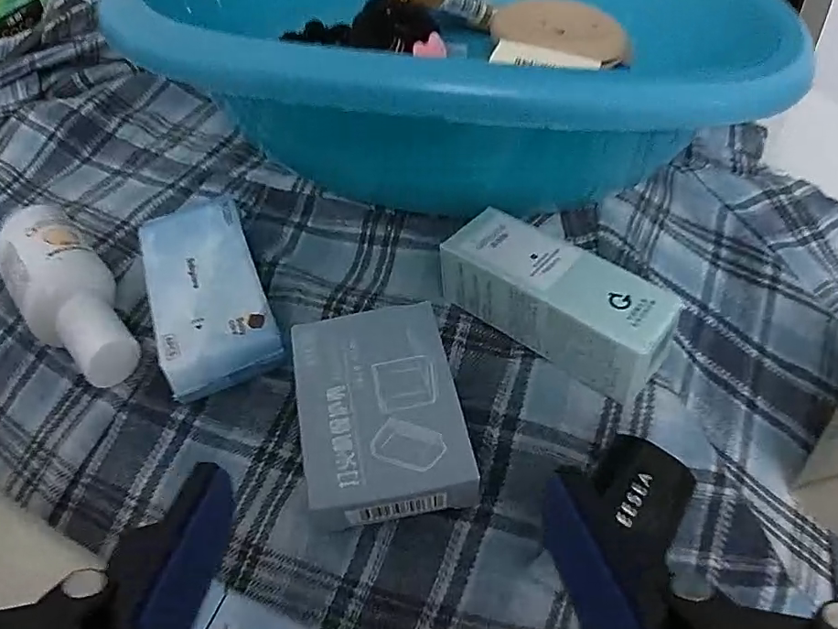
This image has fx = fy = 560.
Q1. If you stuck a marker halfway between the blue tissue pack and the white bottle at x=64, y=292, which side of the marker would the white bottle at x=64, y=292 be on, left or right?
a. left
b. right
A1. a

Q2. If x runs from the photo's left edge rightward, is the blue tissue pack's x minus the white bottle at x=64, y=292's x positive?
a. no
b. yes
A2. b

